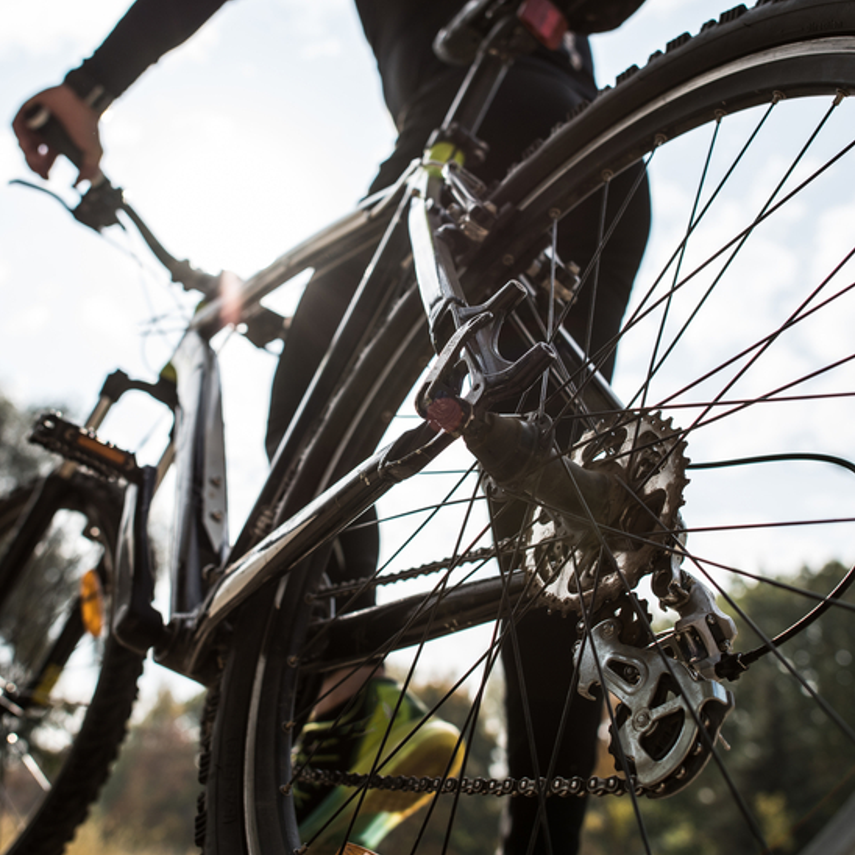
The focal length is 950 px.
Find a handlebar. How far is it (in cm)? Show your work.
Position in the image: (106, 217)
Opposite edges: (28, 124), (269, 342)
Size in the image = sqrt((269 - 28)**2 + (342 - 124)**2) = 325 px
Real size ~ 40.7 cm
Depth = focal length * real size / size in the image = 950 * 40.7 / 325 = 119.0 cm
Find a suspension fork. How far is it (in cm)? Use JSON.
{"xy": [19, 560], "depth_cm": 119.5}
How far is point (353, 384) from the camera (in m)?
0.824
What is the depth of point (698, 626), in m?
0.586
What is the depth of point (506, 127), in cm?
96.5
